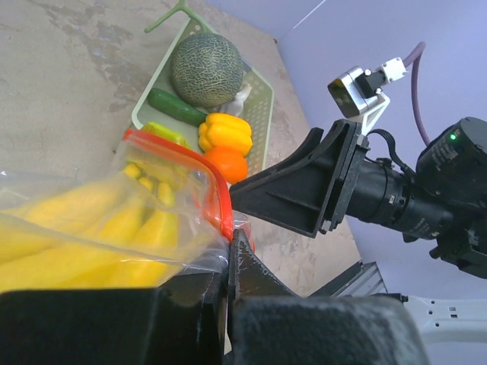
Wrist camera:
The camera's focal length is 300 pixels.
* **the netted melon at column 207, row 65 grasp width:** 11cm
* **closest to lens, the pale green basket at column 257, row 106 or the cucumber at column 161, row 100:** the cucumber
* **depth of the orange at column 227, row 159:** 44cm
